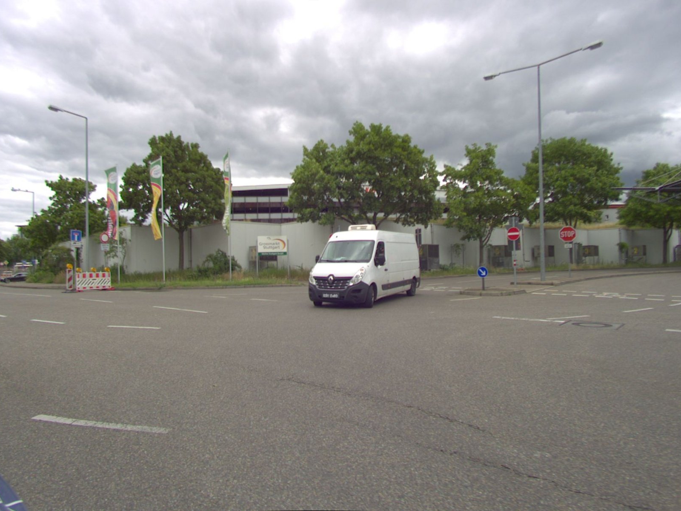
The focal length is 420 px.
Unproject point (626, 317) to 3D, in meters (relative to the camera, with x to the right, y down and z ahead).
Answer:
(6.31, 1.32, 9.79)

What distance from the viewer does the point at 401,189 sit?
28016 mm

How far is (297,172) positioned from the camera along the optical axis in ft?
90.1

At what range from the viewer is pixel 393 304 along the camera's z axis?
1317 centimetres

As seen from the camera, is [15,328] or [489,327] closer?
[489,327]

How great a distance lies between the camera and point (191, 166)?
30.9m

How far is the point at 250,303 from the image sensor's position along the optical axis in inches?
557

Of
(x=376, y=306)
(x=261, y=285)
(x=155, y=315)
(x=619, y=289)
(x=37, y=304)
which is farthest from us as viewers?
(x=261, y=285)

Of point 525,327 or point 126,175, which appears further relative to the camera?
point 126,175

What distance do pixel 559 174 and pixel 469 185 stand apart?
1098cm

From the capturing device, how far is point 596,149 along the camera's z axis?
42.9 m

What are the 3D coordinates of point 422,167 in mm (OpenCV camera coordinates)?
(5683, -6026, 30167)

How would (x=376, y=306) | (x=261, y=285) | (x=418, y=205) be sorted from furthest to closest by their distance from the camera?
(x=418, y=205)
(x=261, y=285)
(x=376, y=306)

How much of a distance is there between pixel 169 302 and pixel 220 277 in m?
14.9

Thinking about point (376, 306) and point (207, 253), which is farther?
point (207, 253)

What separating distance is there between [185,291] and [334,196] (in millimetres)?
10641

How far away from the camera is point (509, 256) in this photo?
139ft

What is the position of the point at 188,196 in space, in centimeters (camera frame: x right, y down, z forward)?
(-1072, -400, 2940)

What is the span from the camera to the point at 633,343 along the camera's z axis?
6.78 metres

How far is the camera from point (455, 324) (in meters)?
8.93

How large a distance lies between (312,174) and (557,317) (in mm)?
19781

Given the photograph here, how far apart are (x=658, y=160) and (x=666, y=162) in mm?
784

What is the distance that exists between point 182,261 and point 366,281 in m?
24.0
